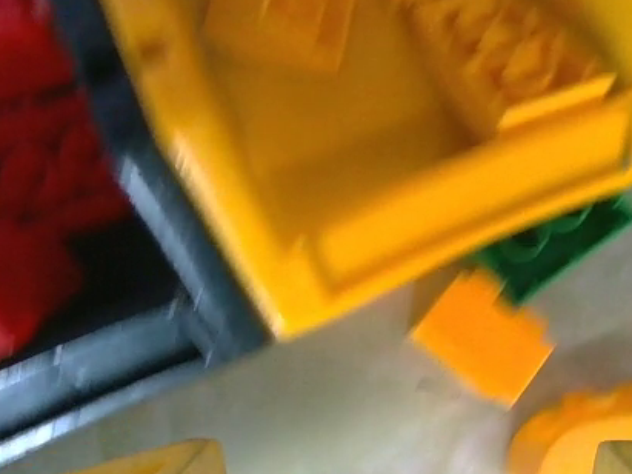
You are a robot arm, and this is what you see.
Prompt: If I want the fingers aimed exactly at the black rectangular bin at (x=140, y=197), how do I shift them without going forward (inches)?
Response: 2.0 inches to the left; 0.9 inches up

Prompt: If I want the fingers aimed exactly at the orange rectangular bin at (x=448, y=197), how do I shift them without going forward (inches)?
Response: 0.4 inches to the right; 0.4 inches up

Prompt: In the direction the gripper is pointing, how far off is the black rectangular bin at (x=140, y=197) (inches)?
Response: 1.4 inches

